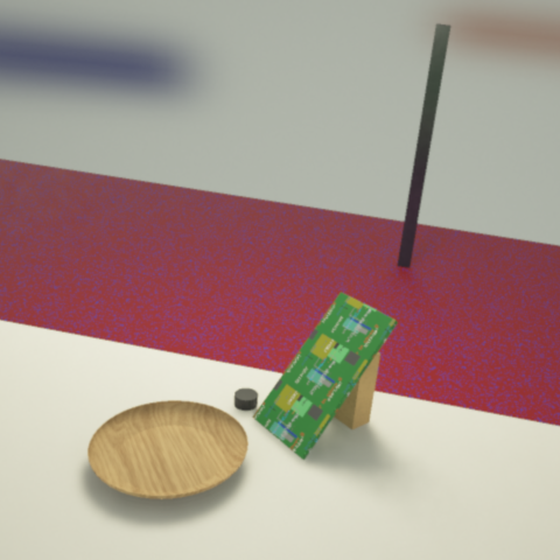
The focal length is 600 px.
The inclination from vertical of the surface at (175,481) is 90 deg.
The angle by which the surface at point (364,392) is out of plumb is 0 deg.
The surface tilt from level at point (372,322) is 49 deg.
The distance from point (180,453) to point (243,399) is 152 millimetres.
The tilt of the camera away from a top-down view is 69 deg.
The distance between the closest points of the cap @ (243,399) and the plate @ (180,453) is 50 millimetres.
